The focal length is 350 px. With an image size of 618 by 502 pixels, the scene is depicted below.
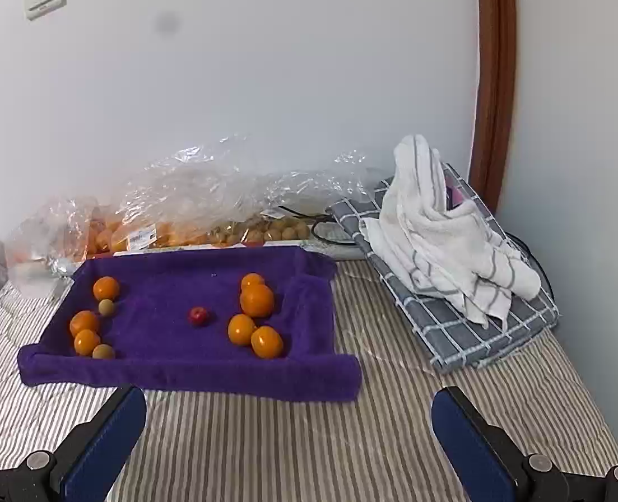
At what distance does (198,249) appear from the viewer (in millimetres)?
473

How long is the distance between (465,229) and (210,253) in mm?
337

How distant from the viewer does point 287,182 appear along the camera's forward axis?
0.495 meters

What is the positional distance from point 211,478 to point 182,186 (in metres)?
0.439

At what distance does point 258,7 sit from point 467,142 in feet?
1.505

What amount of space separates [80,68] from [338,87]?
1.497 feet

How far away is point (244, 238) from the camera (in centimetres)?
52.9

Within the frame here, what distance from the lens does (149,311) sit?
41.2 cm

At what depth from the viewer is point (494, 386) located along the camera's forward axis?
31.4 centimetres

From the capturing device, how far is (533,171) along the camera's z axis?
0.505 m

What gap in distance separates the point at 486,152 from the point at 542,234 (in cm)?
19.5

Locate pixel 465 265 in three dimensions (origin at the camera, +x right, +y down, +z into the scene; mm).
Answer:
(183, 14, 374)

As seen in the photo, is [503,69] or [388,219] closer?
[388,219]

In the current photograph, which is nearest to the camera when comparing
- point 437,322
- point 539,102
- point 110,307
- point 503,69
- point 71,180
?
point 437,322

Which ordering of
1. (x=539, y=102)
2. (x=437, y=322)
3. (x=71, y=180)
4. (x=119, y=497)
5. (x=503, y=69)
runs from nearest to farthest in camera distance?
1. (x=119, y=497)
2. (x=437, y=322)
3. (x=539, y=102)
4. (x=503, y=69)
5. (x=71, y=180)

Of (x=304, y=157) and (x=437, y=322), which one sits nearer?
(x=437, y=322)

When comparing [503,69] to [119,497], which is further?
[503,69]

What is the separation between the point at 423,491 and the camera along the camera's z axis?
22.6cm

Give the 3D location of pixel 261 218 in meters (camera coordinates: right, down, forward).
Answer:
(-0.073, -0.052, 0.538)

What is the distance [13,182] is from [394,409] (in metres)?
0.799

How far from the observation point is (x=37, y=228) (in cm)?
48.1

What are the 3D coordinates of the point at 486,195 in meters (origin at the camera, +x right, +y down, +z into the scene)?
(0.362, -0.120, 0.635)

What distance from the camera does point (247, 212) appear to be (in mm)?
521
